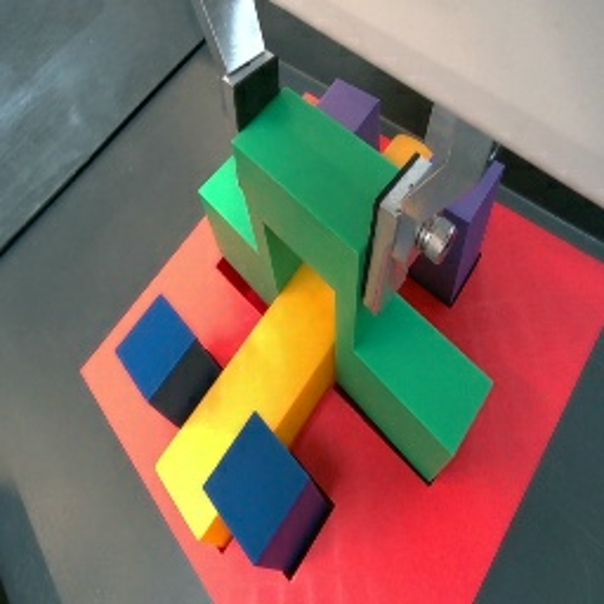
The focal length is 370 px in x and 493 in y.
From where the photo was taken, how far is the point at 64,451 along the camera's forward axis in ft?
0.924

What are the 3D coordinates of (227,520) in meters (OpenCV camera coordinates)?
(-0.025, 0.060, 0.134)

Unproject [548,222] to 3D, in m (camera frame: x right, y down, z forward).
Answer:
(0.186, -0.043, 0.269)

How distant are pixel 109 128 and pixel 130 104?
0.032 metres

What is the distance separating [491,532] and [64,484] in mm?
282

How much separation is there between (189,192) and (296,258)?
0.202m

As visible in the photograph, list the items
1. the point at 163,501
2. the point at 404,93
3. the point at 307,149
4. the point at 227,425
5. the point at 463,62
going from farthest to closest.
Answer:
the point at 404,93
the point at 163,501
the point at 227,425
the point at 307,149
the point at 463,62

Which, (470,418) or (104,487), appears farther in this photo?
(104,487)

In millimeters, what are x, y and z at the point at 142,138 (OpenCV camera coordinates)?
(-169, -136, 404)

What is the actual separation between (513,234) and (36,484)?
0.355 m

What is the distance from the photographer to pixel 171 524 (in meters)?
0.192

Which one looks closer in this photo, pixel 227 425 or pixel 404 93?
pixel 227 425

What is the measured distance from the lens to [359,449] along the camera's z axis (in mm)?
187

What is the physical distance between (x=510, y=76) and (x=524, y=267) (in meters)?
0.171

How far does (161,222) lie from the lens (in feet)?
1.149

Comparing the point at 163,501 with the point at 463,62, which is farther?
the point at 163,501

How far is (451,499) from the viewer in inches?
6.72

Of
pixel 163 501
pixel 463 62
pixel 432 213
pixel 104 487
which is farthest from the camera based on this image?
pixel 104 487

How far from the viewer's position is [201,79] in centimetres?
42.2

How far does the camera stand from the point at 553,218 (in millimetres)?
269

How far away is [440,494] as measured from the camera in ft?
0.566

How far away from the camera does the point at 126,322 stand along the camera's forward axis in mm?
247

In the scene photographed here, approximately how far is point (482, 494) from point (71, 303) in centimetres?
34.3
